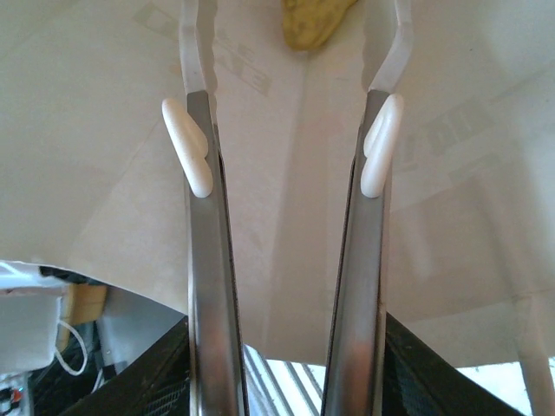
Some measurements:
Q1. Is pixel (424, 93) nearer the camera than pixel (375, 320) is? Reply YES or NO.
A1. NO

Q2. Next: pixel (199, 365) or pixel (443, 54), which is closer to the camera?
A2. Pixel (199, 365)

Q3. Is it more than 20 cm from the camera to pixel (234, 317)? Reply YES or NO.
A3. NO

